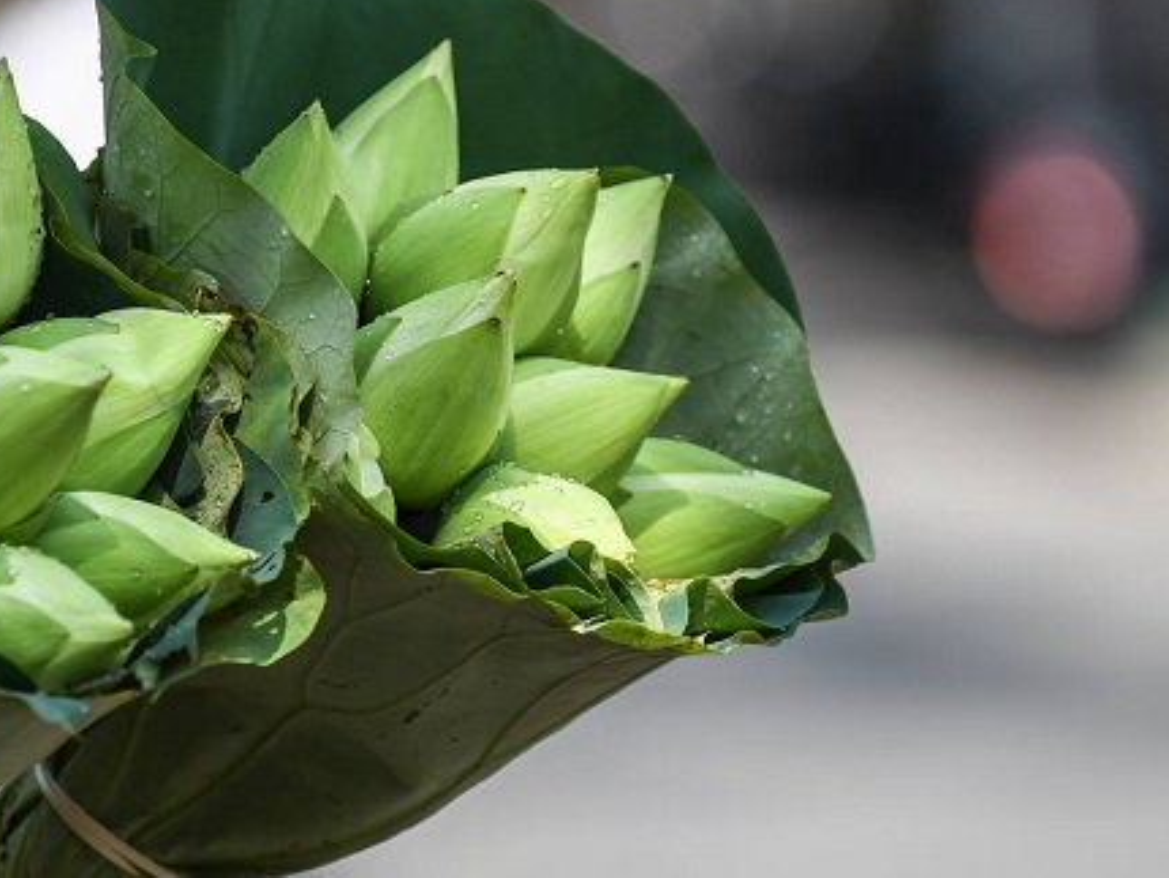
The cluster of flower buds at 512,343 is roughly 0.15 meters across.
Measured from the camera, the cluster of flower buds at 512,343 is 1.37 meters away.
